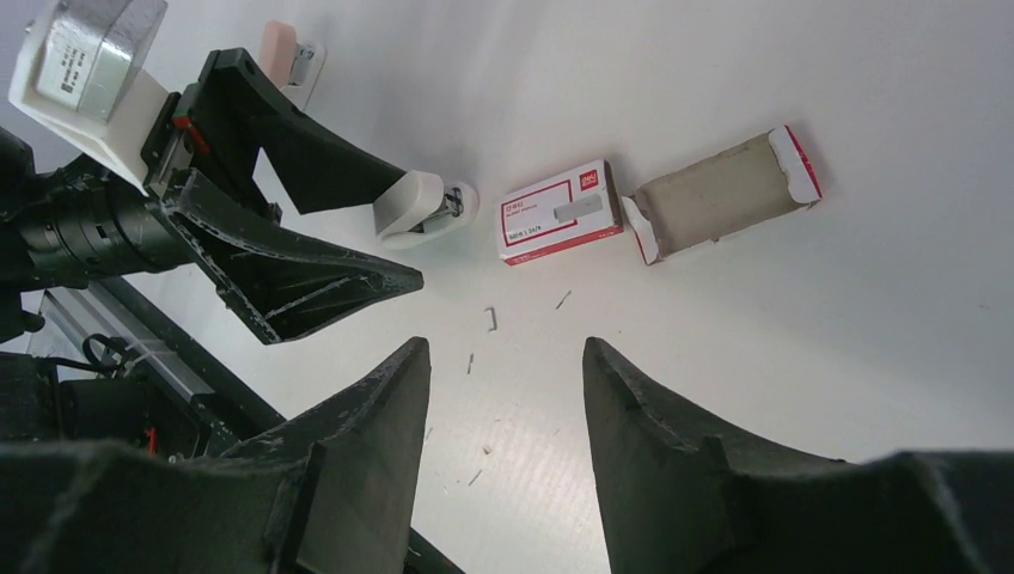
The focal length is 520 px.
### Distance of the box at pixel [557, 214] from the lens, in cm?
26.4 centimetres.

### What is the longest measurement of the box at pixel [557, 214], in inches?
2.6 inches.

